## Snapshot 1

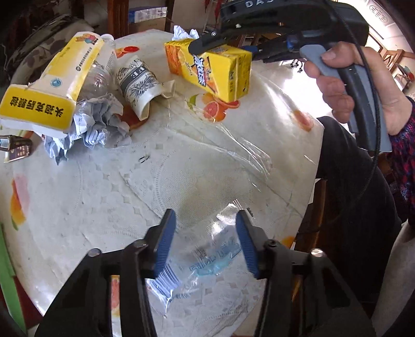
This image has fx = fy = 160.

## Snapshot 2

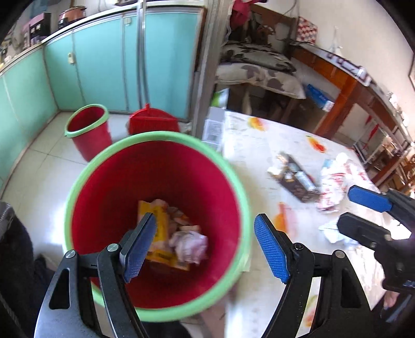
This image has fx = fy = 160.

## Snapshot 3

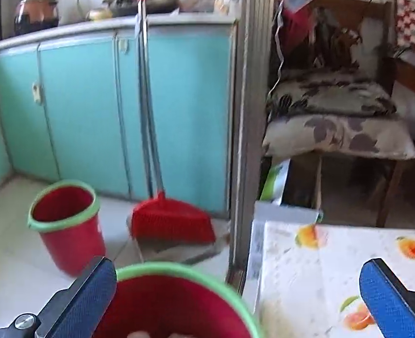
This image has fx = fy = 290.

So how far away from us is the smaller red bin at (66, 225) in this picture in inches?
29.8 inches
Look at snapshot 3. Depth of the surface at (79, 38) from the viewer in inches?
37.2 inches
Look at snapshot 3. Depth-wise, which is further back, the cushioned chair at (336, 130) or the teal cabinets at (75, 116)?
the teal cabinets
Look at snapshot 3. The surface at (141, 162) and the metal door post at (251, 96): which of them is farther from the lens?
the surface at (141, 162)
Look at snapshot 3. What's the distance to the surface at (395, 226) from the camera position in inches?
42.8 inches
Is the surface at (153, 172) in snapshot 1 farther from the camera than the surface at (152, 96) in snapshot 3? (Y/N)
N
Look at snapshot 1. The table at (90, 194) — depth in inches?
5.0 inches
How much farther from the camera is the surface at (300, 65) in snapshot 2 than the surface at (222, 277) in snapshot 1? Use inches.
33.0 inches
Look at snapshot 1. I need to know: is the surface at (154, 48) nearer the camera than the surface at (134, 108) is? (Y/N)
N
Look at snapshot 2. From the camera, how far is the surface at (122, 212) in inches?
11.0 inches
